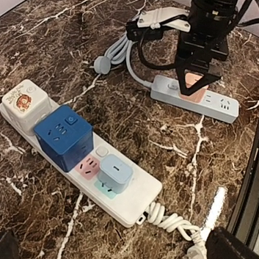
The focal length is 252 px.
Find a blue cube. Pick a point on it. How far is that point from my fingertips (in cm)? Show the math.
Where the fingertips would meet: at (115, 245), depth ≈ 9.2 cm
Blue cube: at (65, 134), depth ≈ 32.1 cm
Ahead = object depth - fingertip depth = 32.1 - 9.2 = 22.9 cm
Right of the fingertips ≈ -5.9 cm
Down from the fingertips ≈ -2.5 cm
Total distance = √(ahead² + right² + down²) = √(22.9² + (-5.9)² + (-2.5)²) = 23.8 cm
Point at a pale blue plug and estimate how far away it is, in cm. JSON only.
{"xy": [116, 171], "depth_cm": 31.0}
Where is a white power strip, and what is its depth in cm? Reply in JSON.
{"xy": [134, 203], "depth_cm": 32.8}
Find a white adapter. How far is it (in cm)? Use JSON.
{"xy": [22, 103], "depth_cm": 34.9}
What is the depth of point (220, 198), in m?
0.361
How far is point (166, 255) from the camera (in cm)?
31.1
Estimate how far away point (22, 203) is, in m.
0.349
